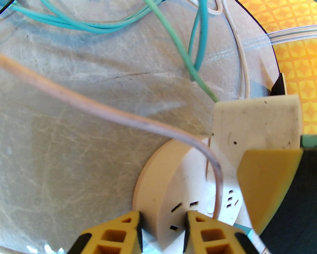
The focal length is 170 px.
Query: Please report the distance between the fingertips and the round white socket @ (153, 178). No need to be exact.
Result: I'd put it at 2 centimetres.
